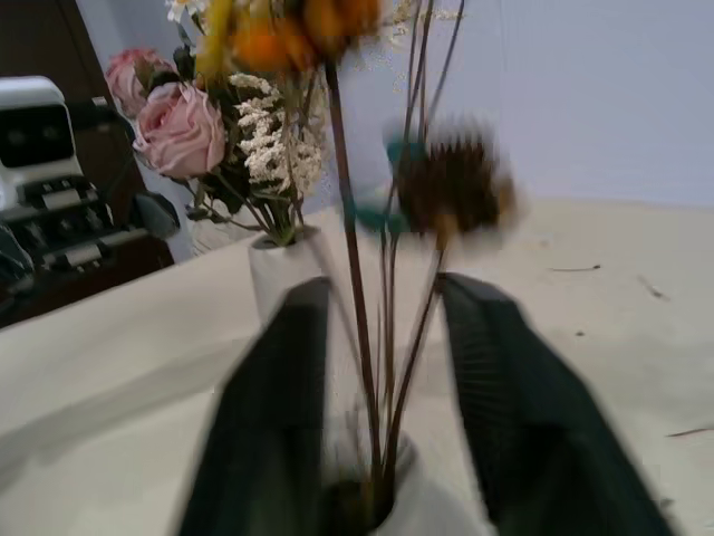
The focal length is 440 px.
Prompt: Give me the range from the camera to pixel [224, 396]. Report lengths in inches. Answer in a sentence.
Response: From the viewpoint of this photo, pixel [224, 396] is 2.7 in away.

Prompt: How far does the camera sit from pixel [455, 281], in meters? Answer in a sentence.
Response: The depth of pixel [455, 281] is 0.091 m.

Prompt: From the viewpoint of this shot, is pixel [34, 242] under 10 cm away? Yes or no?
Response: No.

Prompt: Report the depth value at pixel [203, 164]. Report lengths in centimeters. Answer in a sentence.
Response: The z-distance from the camera to pixel [203, 164] is 21.6 cm.

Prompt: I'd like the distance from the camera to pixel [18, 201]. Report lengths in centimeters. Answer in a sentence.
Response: The depth of pixel [18, 201] is 24.0 cm.

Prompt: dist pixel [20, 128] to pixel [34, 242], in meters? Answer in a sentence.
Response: Pixel [20, 128] and pixel [34, 242] sit about 0.062 m from each other.

